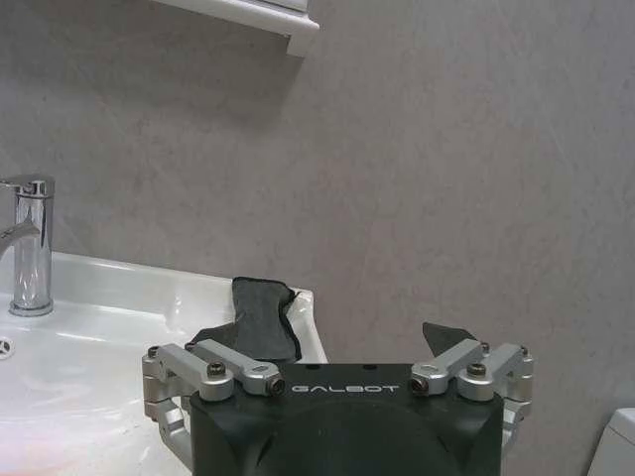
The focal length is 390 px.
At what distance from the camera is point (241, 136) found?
58.4 cm

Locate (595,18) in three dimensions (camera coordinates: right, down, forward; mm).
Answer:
(460, -361, 623)

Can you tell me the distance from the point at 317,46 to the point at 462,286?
467 mm

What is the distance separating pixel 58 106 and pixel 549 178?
0.78 meters

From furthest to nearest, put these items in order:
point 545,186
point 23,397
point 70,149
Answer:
point 545,186
point 70,149
point 23,397

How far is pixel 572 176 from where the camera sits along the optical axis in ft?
2.21

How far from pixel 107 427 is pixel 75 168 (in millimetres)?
360

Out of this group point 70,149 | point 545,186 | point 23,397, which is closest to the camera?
point 23,397

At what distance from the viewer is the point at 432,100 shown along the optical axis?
0.61m

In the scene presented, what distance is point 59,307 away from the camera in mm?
549

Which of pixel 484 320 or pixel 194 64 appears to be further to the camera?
pixel 484 320

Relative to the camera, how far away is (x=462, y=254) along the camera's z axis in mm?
674

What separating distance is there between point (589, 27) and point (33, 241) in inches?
35.13

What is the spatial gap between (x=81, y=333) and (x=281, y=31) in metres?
0.47

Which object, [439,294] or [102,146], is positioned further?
[439,294]

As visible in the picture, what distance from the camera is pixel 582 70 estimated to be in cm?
63.8

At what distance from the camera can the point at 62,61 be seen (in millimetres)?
531

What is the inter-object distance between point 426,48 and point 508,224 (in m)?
0.33

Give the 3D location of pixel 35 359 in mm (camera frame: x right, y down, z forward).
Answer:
(-346, 149, 480)

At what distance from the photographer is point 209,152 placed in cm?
58.3

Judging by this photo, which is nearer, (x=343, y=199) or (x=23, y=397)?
(x=23, y=397)

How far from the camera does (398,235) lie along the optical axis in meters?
0.65

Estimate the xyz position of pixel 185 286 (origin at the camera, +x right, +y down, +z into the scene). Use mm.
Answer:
(-194, 69, 590)
